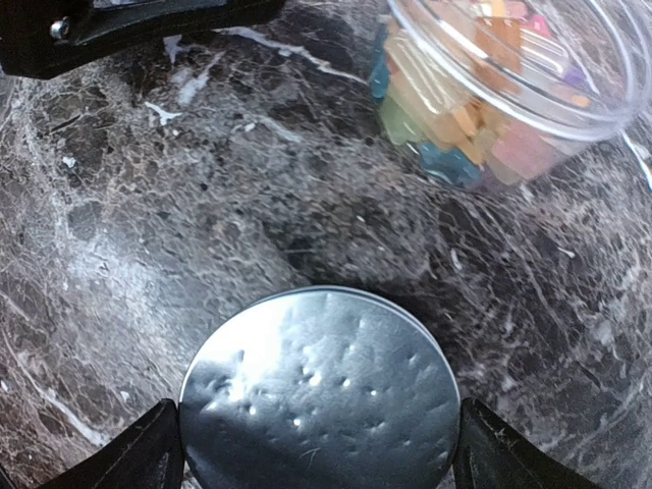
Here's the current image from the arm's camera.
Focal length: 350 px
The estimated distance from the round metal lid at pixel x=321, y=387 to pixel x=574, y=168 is 131 millimeters.
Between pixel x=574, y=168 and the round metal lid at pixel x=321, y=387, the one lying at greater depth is pixel x=574, y=168.
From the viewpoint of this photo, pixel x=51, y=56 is 71 millimeters away.
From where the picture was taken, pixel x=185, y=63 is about 123 millimeters away.
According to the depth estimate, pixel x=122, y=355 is 107 millimeters from the camera.
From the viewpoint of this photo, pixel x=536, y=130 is 67 millimeters away.
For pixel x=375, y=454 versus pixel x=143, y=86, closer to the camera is pixel x=375, y=454.
